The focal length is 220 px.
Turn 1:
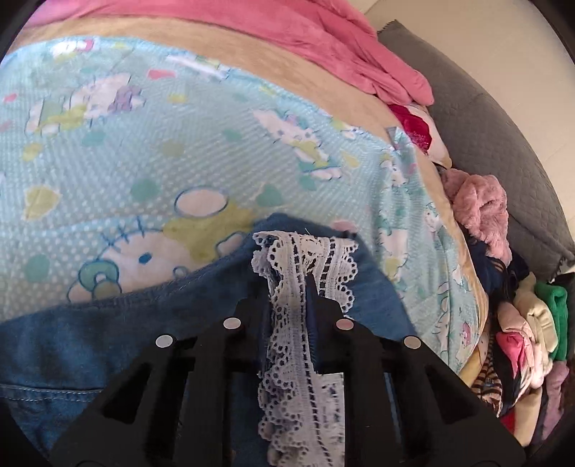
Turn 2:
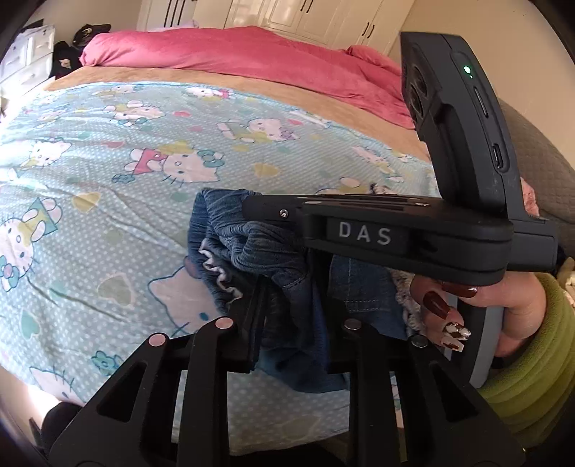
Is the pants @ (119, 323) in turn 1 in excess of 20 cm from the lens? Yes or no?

No

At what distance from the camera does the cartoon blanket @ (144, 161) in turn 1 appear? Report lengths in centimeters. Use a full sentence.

The cartoon blanket @ (144, 161) in turn 1 has a depth from the camera of 12.7 cm.

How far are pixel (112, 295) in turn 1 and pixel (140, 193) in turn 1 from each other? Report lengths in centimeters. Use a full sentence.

Pixel (112, 295) in turn 1 and pixel (140, 193) in turn 1 sit about 6.6 cm from each other.

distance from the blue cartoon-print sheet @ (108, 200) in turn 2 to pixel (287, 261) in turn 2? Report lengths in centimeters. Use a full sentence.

The distance separating the blue cartoon-print sheet @ (108, 200) in turn 2 and pixel (287, 261) in turn 2 is roughly 18.9 cm.

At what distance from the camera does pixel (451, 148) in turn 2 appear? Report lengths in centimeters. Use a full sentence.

The camera sees pixel (451, 148) in turn 2 at a depth of 6.9 cm.

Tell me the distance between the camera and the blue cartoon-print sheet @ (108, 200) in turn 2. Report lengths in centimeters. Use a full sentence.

The camera sees the blue cartoon-print sheet @ (108, 200) in turn 2 at a depth of 16.4 cm.

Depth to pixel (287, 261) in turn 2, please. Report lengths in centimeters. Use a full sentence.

Pixel (287, 261) in turn 2 lies at roughly 11.2 cm from the camera.

